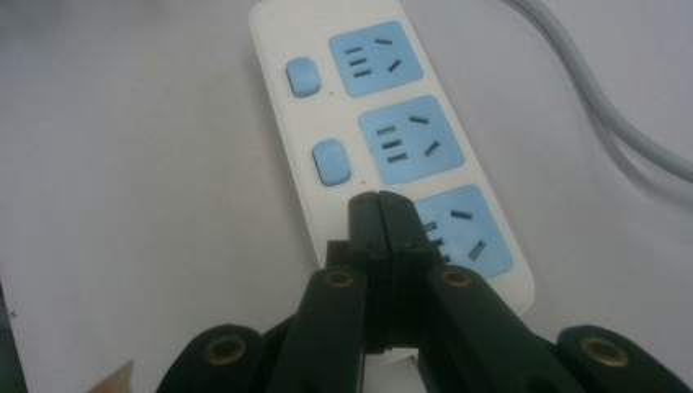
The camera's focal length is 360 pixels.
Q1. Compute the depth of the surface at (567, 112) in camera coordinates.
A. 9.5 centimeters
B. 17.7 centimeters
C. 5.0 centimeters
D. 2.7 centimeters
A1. B

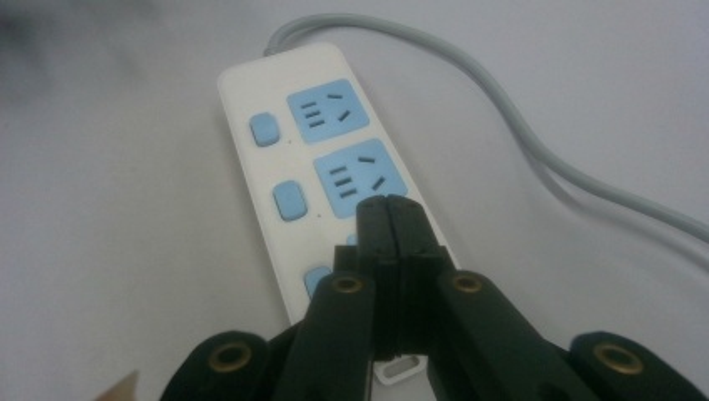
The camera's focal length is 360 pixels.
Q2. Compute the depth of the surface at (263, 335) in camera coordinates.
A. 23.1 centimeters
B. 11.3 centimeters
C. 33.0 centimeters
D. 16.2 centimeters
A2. D

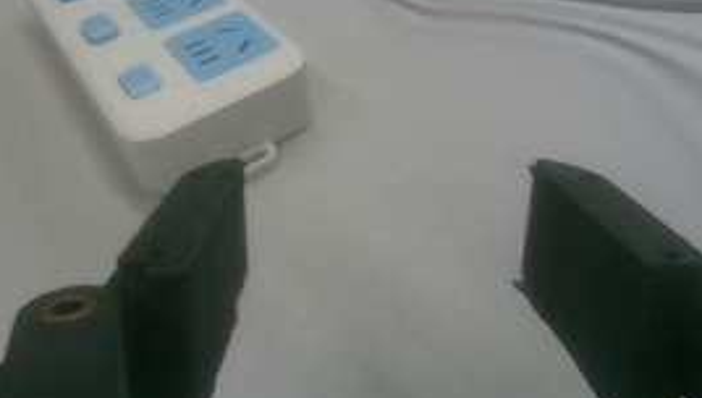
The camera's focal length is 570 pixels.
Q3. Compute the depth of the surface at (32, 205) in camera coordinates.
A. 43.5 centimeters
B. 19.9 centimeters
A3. B

